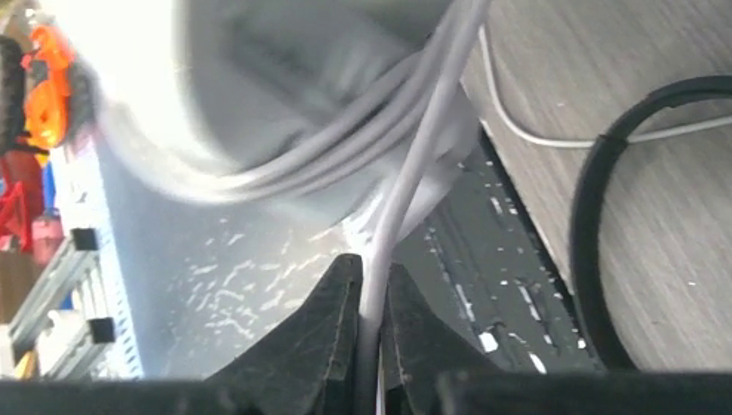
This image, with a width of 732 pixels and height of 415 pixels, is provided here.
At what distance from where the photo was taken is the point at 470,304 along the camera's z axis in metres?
0.384

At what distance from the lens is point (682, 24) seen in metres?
0.304

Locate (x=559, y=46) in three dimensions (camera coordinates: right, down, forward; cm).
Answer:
(10.7, -8.9, 35.0)

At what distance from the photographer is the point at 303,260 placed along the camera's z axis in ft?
1.615

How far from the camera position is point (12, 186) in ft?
8.769

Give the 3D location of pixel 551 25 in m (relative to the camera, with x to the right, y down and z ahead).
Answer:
(0.104, -0.102, 0.355)

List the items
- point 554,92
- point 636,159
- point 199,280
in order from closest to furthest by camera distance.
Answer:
point 636,159
point 554,92
point 199,280

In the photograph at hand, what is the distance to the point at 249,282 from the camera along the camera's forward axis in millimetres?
537

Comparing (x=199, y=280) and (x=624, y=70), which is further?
(x=199, y=280)

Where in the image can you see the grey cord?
(433, 114)

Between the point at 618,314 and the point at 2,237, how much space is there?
285.7cm

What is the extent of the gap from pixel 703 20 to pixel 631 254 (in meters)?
0.117

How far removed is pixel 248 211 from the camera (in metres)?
0.545

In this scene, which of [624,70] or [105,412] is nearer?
[105,412]

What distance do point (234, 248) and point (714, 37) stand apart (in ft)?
1.308

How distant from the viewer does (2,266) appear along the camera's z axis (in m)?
2.429

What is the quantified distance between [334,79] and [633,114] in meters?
0.228

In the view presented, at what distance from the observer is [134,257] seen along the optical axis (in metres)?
0.688
